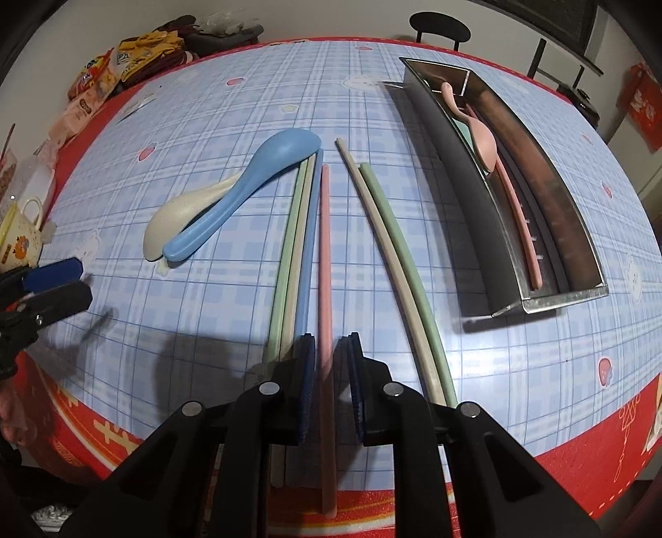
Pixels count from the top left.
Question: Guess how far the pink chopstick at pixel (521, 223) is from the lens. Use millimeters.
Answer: 149 mm, roughly.

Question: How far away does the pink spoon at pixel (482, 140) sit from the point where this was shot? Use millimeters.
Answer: Roughly 160 mm.

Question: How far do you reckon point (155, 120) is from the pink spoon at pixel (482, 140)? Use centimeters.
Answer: About 40.0 cm, straight-line.

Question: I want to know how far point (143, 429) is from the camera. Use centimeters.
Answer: Roughly 11.1 cm from the viewpoint.

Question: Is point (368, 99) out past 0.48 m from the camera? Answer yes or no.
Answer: no

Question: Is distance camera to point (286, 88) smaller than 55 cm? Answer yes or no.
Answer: yes

